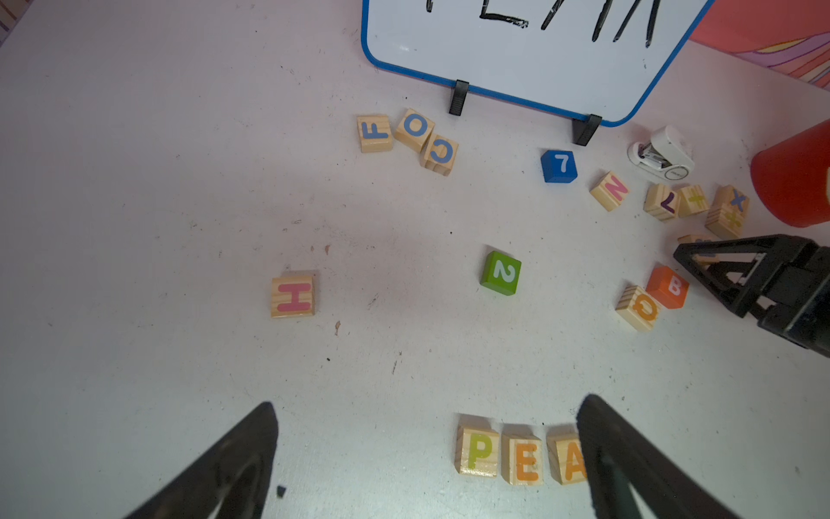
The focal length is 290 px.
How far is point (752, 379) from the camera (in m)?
0.300
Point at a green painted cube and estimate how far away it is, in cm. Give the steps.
Position in the image: (499, 276)
Opposite edges: (484, 267), (518, 278)
Apparent size = √((518 − 484)² + (278 − 267)²) = 36 px
Real size ≈ 3.2 cm
Depth = focal length × real size / apparent size = 290 × 3.2 / 36 = 25.8 cm
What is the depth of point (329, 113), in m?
0.288
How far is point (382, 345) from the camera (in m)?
0.243
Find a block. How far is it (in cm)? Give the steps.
Position in the image: (292, 290)
Opposite edges: (272, 297), (313, 295)
Apparent size = √((313 − 272)² + (297 − 295)²) = 41 px
Real size ≈ 3.1 cm
Depth = focal length × real size / apparent size = 290 × 3.1 / 41 = 21.9 cm
